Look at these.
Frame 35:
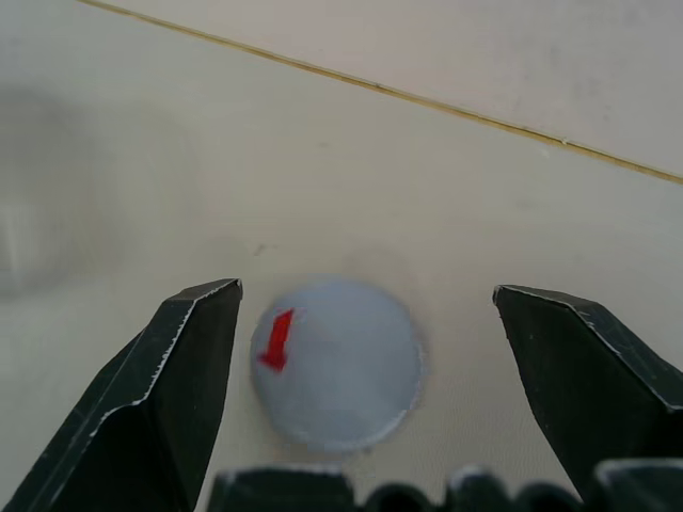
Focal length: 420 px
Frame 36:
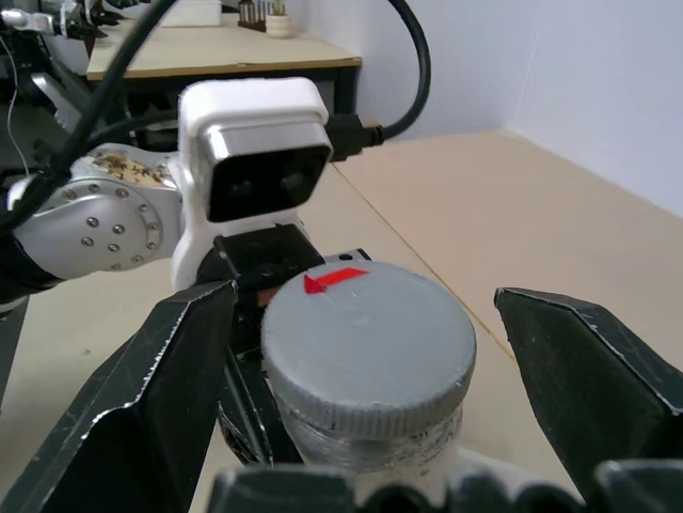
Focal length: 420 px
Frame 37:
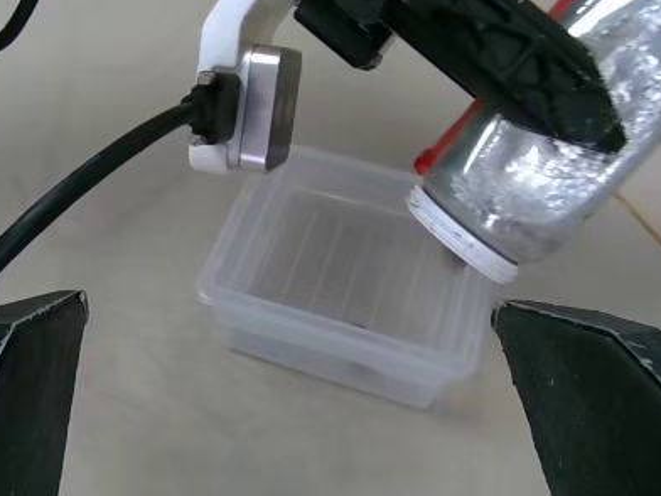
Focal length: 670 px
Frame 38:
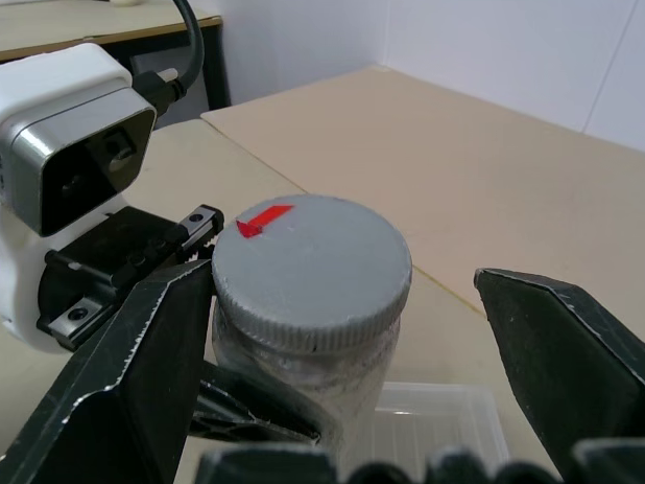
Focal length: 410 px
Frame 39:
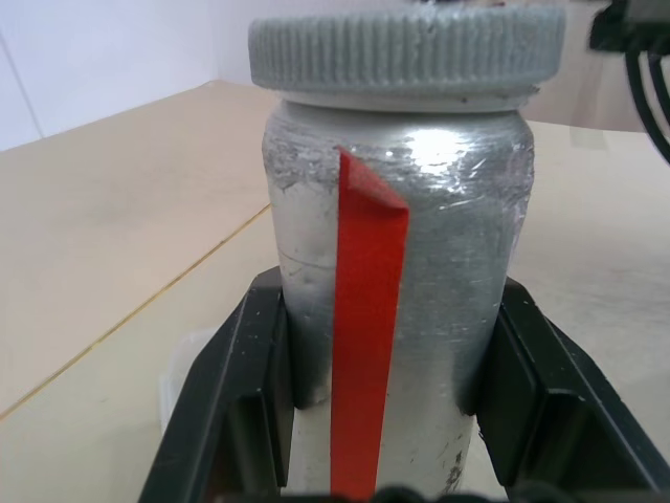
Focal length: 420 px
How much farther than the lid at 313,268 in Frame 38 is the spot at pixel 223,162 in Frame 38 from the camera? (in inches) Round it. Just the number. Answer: 17
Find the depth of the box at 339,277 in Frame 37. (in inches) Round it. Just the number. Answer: 12
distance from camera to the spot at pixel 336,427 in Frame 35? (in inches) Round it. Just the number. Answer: 5
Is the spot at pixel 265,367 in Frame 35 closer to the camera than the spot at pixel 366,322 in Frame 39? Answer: No
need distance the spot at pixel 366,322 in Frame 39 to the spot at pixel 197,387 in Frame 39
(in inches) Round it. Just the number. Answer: 1
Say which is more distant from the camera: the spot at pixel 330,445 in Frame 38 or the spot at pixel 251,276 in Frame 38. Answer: spot at pixel 330,445 in Frame 38
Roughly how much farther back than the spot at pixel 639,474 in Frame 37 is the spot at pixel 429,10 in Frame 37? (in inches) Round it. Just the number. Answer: 4
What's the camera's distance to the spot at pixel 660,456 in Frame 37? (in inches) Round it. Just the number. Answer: 3
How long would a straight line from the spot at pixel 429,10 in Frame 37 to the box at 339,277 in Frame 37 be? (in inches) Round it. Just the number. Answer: 5
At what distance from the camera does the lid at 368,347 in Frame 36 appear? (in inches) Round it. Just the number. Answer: 3
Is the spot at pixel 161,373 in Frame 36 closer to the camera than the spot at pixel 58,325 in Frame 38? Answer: Yes
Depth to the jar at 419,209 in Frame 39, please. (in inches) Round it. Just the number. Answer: 2
